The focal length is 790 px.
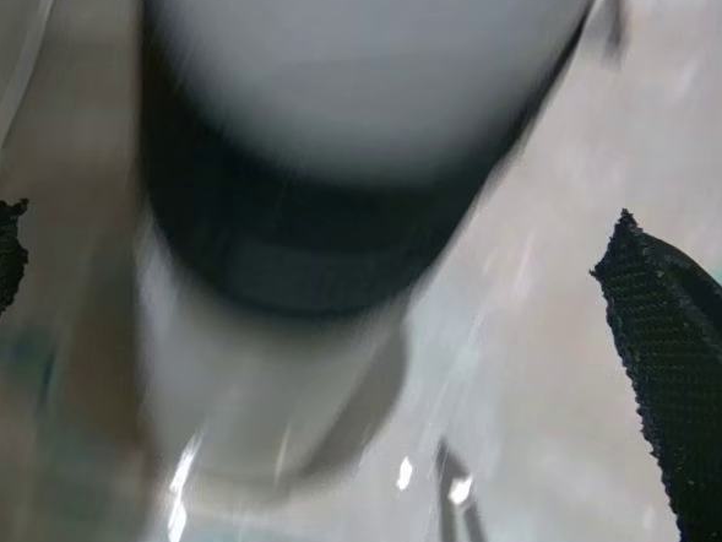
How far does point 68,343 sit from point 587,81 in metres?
0.213

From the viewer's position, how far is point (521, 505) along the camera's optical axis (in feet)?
0.757

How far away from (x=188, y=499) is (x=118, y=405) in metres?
0.033

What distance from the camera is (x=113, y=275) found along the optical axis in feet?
0.765

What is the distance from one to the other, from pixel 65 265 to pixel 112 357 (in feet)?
0.108

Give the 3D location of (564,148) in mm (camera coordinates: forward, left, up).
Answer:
(294, -70, 43)

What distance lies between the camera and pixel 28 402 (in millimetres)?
210

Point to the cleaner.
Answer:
(368,17)

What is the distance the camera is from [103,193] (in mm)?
243

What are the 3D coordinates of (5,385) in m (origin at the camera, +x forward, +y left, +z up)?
(0.211, 0.100, -0.032)

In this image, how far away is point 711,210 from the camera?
296mm

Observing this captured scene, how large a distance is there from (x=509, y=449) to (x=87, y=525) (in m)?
0.121

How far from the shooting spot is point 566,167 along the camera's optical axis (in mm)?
290

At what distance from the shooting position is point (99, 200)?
0.241m

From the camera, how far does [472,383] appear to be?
245mm
